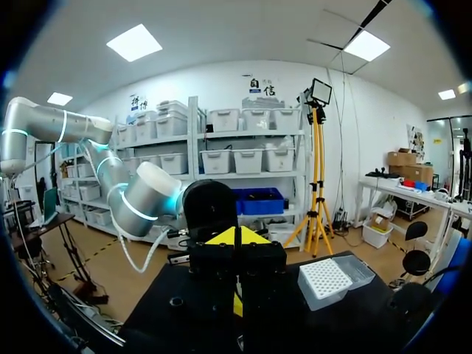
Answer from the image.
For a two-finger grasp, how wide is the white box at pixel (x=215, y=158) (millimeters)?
261 mm

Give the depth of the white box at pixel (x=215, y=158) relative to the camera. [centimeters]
148.4 cm

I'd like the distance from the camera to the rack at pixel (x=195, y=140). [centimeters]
153.4 cm

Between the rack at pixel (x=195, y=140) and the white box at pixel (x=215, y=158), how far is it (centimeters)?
30.0 cm

